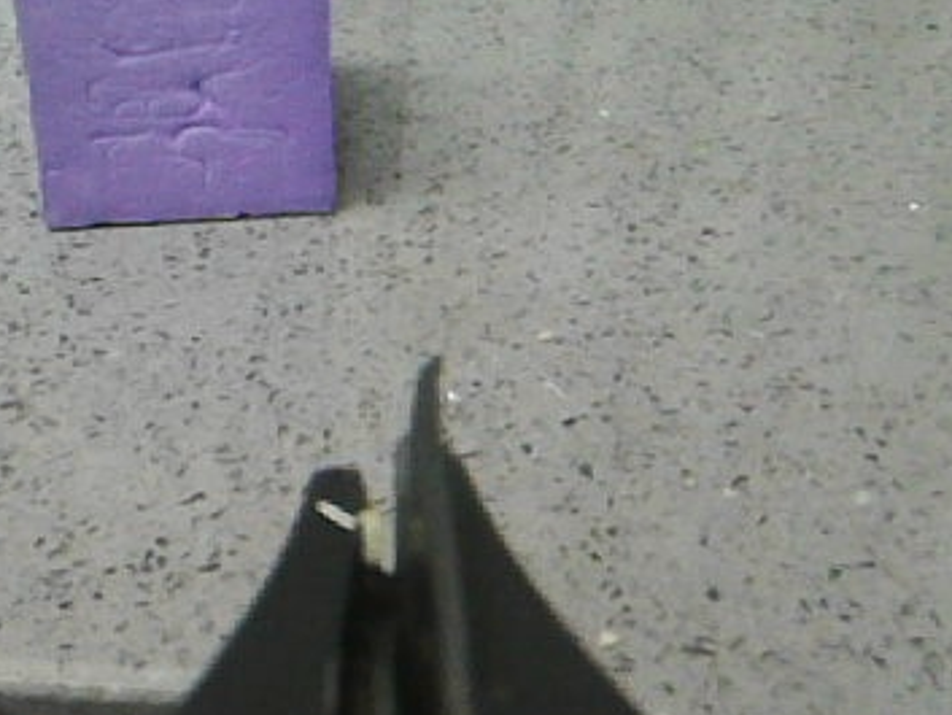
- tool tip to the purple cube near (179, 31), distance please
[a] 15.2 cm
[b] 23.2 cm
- a
